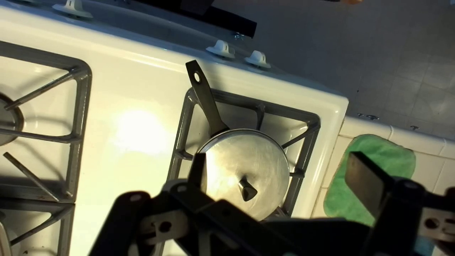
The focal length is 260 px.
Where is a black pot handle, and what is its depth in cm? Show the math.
Position in the image: (201, 87)
Endpoints: (188, 62), (220, 132)
Size in pixels = √((220 − 188)² + (132 − 62)²) = 77 px
True size ≈ 10.9 cm
Depth = focal length × true size ÷ size in pixels = 260 × 10.9 ÷ 77 = 36.8 cm
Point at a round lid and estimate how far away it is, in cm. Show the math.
Position in the image: (247, 165)
Endpoints: (200, 148), (286, 189)
Size in pixels = √((286 − 200)² + (189 − 148)²) = 95 px
True size ≈ 15.2 cm
Depth = focal length × true size ÷ size in pixels = 260 × 15.2 ÷ 95 = 41.6 cm
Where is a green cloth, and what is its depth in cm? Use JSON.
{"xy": [394, 157], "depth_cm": 55.7}
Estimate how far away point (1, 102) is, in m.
0.371
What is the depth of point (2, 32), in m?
0.352
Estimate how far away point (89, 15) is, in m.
0.429
